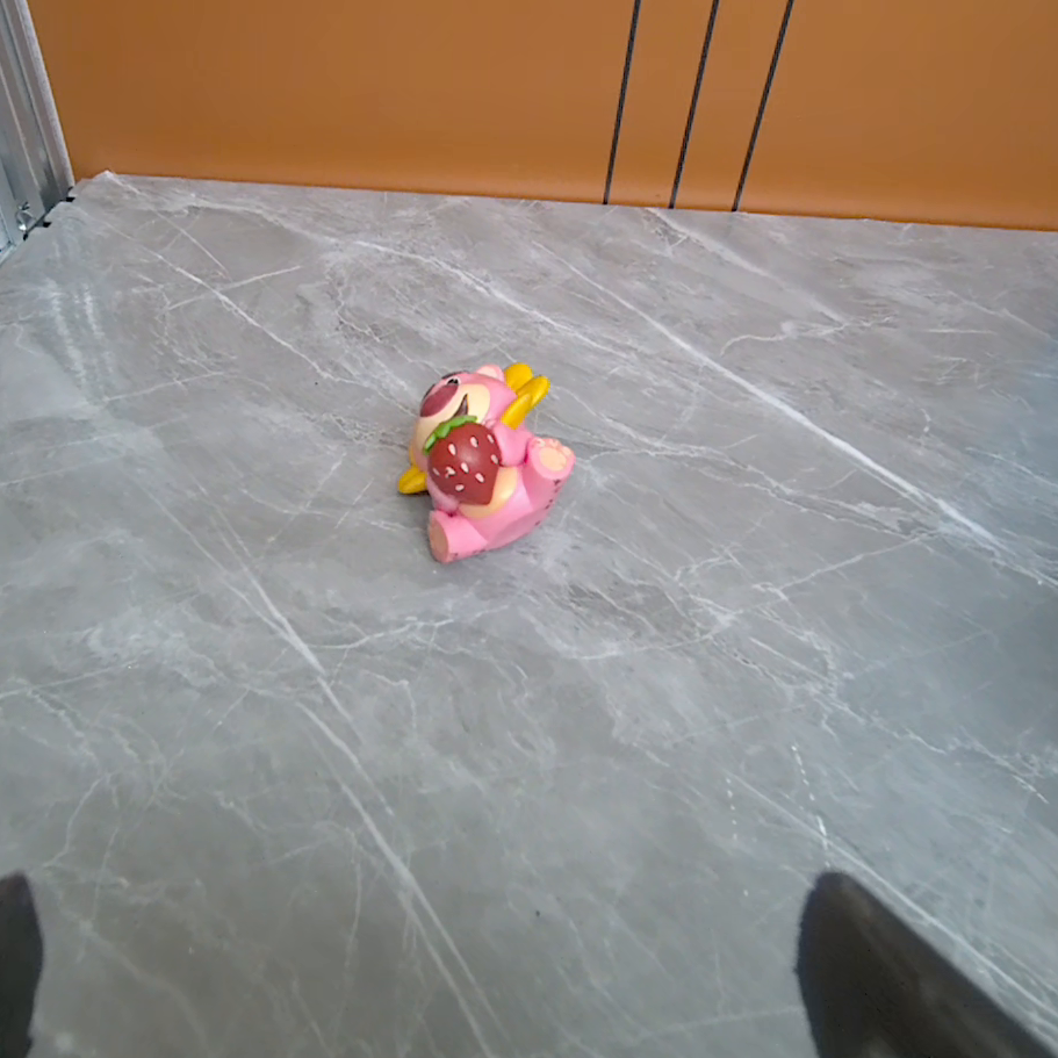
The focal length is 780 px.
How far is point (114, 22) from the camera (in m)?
0.418
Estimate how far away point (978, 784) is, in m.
0.194
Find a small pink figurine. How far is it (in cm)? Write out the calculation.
Location: (488, 470)
Opposite edges: (454, 374), (509, 541)
Span in pixels = sqrt((509 - 454)^2 + (541 - 374)^2) = 176 px
Physical span: about 5.1 cm
Distance = focal length * physical span / span in pixels = 780 * 5.1 / 176 = 22.6 cm
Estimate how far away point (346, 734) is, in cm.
20.2
